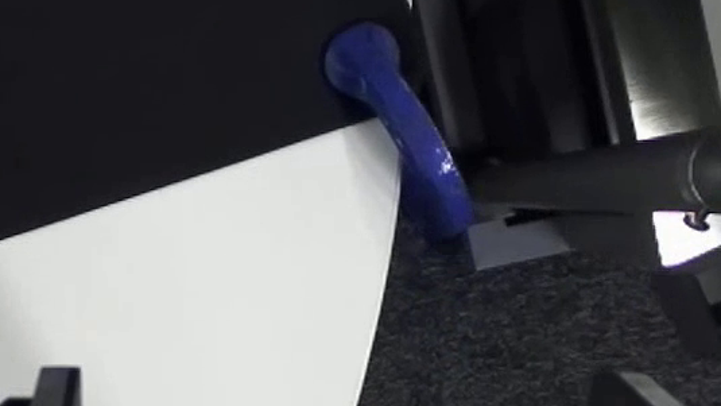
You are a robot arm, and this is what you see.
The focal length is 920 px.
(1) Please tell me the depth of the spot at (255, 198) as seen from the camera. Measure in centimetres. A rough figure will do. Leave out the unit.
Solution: 39
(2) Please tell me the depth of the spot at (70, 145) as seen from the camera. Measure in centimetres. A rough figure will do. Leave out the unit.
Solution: 38
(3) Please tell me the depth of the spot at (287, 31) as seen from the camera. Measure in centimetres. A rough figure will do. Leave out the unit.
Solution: 39
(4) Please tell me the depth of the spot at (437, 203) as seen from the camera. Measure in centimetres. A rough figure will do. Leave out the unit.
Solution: 38
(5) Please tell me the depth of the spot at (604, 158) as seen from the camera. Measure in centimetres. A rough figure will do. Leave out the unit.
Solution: 59
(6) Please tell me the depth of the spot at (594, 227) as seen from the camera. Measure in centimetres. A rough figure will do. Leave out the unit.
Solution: 99
